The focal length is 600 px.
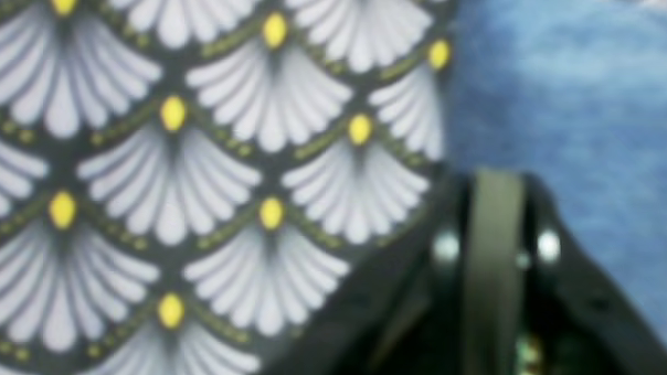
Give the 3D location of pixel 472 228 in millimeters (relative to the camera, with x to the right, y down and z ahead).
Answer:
(23, 7, 99)

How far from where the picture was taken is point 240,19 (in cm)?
13.9

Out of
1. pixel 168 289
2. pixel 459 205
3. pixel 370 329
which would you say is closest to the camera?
pixel 370 329

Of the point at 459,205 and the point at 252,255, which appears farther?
the point at 252,255

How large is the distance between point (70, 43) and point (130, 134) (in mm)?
19

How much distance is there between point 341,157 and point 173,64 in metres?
0.04

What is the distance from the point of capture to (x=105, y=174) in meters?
0.13

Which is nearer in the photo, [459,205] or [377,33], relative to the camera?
[459,205]

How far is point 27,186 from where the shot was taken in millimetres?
127

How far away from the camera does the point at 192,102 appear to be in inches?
5.30

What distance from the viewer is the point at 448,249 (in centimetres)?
9.8

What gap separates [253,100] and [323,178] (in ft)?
0.07

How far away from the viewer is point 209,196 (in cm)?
13.4

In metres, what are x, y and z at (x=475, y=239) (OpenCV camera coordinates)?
(0.024, 0.009, 0.098)

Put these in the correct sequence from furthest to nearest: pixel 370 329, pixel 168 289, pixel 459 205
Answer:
pixel 168 289, pixel 459 205, pixel 370 329

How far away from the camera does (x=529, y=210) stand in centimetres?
10.0

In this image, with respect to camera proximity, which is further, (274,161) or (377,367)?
(274,161)

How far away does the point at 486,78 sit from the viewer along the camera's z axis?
129mm

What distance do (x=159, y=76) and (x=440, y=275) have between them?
0.236ft

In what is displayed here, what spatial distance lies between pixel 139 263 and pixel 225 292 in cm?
1.7

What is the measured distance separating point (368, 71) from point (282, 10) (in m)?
0.02

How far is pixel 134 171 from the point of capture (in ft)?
0.43

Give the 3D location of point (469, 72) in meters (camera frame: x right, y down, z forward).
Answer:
(0.030, -0.026, 0.133)
